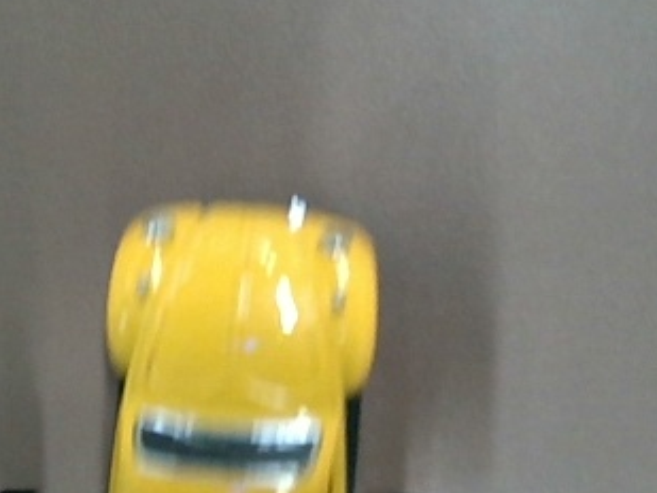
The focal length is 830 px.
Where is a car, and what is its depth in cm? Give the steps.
Position in the image: (234, 485)
Opposite edges: (110, 466), (350, 477)
Span in the image = sqrt((350 - 110)^2 + (477 - 466)^2) = 240 px
Physical span ≈ 3.9 cm
Distance from the camera = focal length * physical span / span in the image = 830 * 3.9 / 240 = 13.5 cm
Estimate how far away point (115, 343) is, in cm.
13.9
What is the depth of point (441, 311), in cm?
16.1
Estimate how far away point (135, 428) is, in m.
0.133
